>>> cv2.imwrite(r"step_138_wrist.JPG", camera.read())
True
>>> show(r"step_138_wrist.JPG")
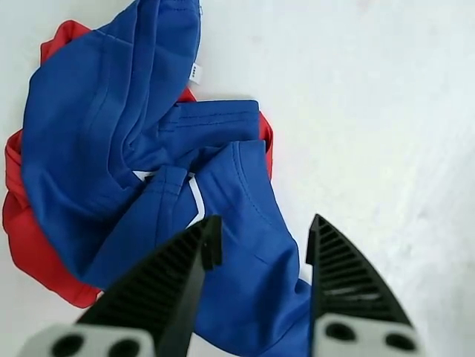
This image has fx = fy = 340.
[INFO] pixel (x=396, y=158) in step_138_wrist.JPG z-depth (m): 0.236
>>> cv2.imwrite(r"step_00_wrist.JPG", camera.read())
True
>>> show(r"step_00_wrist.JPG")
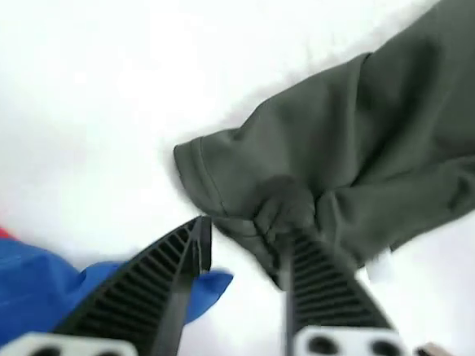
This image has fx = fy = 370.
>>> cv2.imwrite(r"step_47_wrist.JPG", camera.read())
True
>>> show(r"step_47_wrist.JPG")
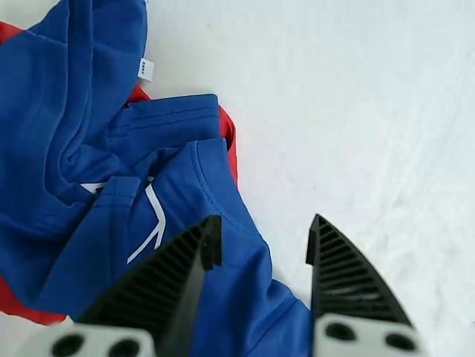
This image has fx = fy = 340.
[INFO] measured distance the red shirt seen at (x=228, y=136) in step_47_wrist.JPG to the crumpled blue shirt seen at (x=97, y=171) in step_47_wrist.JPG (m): 0.083
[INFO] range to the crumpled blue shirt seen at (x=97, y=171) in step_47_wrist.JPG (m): 0.193
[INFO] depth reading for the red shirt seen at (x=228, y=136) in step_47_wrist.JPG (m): 0.222
